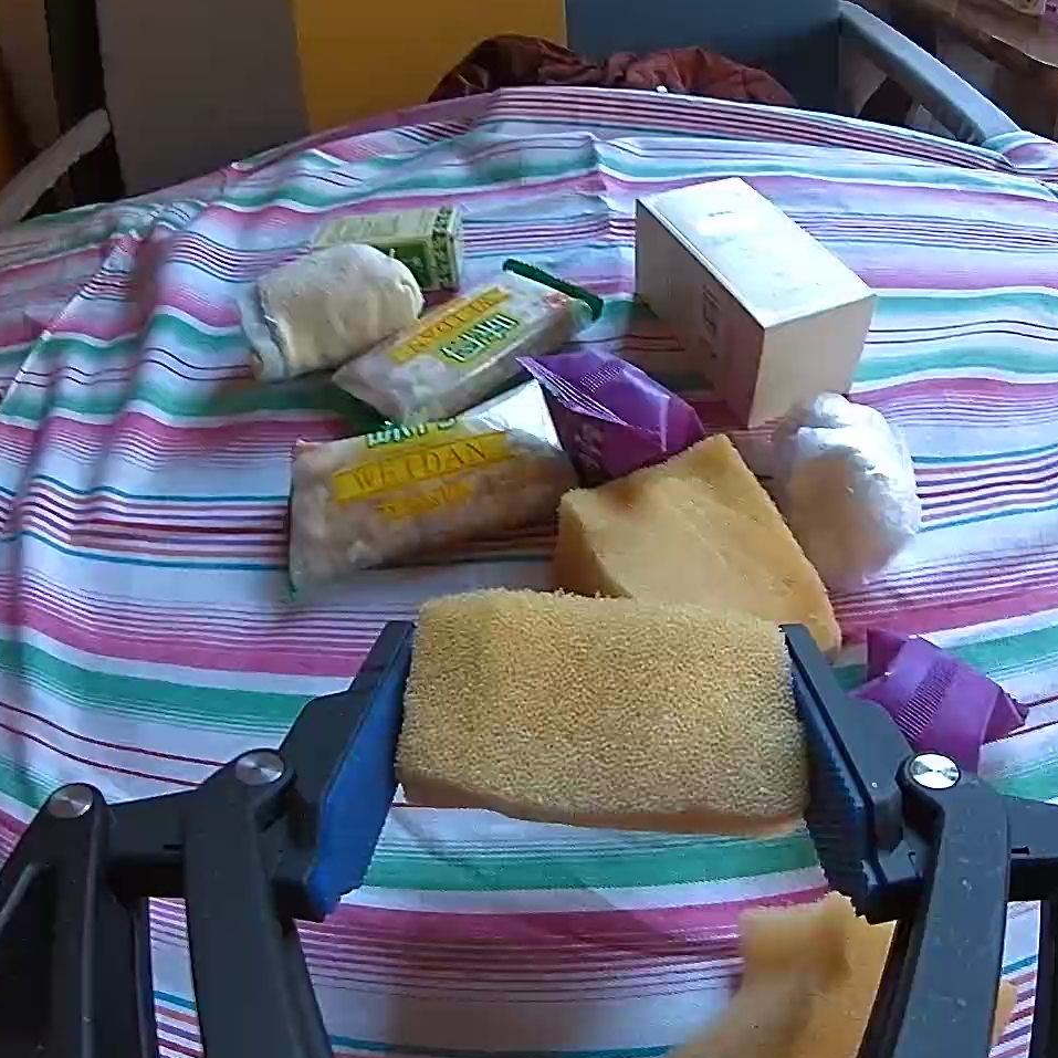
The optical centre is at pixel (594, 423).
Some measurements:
What are the coordinates, in inches, of the purple packet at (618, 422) in a camera-centered frame with axes x right, y down, z forward?
[0.3, -0.4, 7.9]
x, y, z in inches of the yellow sponge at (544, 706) relative to the camera (x right, y down, z forward)?
[-0.3, 1.5, 3.9]
